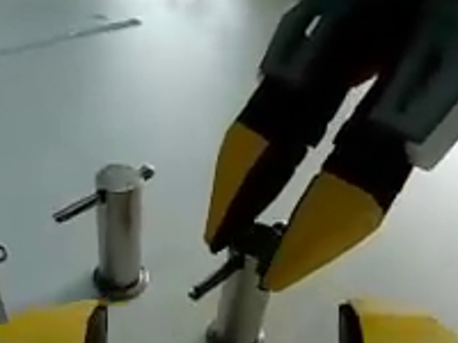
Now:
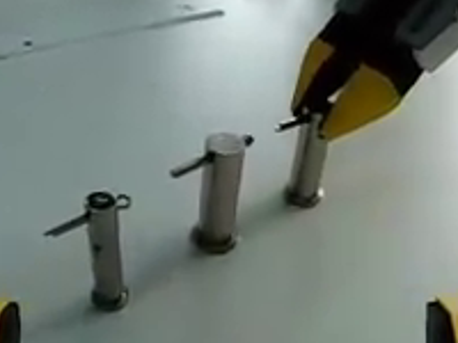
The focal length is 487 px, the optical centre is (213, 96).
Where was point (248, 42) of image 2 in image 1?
[166, 53]
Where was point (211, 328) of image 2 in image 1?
out of view
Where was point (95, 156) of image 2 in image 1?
out of view
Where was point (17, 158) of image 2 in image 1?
out of view
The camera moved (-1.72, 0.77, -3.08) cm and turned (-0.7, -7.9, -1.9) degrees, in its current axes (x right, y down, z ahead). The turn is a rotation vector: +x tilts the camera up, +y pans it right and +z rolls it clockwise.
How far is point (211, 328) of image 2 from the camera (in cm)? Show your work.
Same point in image 1: out of view, so can't triangulate
Depth ≈ 20.9 cm
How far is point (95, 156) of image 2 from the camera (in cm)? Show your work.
Same point in image 1: out of view, so can't triangulate
Depth ≈ 32.3 cm
